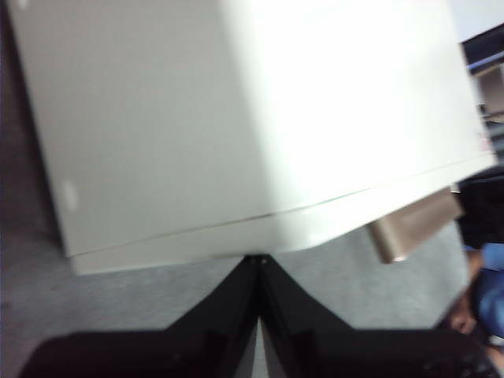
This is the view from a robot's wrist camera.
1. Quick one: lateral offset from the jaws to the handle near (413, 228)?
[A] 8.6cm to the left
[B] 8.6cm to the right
B
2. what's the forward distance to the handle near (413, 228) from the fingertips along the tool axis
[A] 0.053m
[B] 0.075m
B
